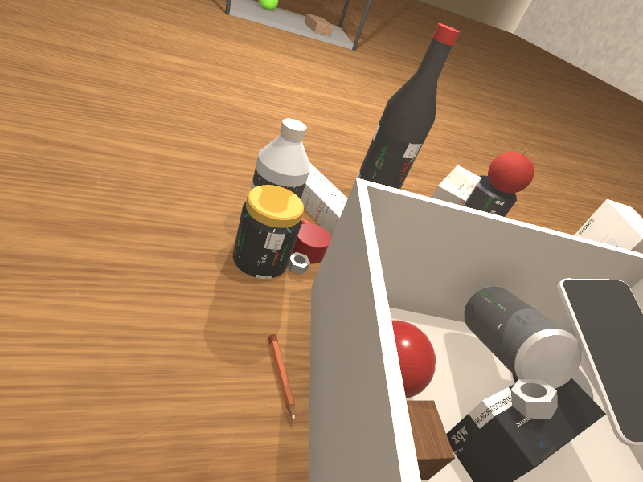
| camera proximity pixel (612,433) vs the box at (517,437) | the box at (517,437) |
| camera proximity the jar at (268,231) vs the nut at (296,266) | the jar |
| camera proximity pixel (633,454) vs the pencil at (282,375) | the pencil at (282,375) |
